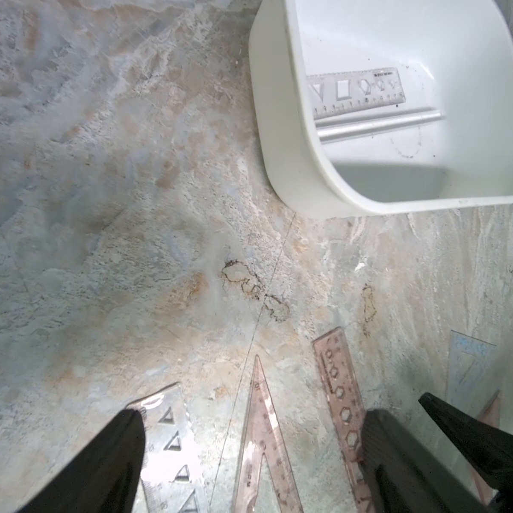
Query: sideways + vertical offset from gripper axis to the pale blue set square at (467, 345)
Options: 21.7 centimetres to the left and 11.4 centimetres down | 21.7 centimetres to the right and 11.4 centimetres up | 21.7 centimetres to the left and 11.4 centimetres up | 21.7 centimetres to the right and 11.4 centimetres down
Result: 21.7 centimetres to the right and 11.4 centimetres down
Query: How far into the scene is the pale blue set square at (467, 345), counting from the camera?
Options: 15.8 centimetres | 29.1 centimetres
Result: 29.1 centimetres
